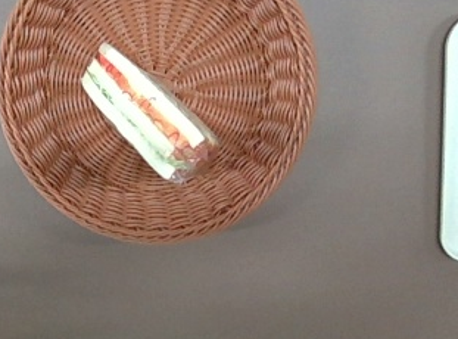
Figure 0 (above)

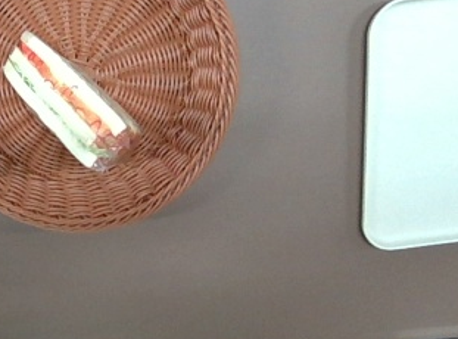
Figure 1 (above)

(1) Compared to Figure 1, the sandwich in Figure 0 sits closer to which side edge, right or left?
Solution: right
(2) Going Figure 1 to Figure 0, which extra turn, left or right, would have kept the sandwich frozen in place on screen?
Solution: right
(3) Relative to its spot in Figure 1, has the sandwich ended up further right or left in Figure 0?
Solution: right
